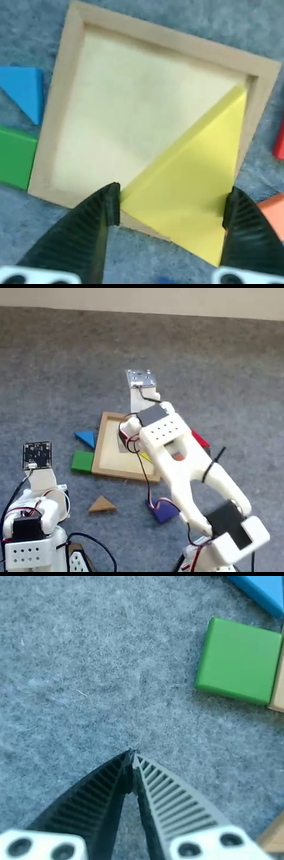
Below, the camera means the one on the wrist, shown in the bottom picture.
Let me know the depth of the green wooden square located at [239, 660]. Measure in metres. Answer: It's 0.125 m away.
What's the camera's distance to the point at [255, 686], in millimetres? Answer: 124 mm.
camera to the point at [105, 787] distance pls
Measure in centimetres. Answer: That's 10.4 cm.
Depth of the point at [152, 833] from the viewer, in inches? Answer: Depth: 3.4 in.
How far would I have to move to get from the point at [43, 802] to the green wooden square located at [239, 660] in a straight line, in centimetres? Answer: About 11.6 cm apart.
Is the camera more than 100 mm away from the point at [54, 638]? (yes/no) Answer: Yes
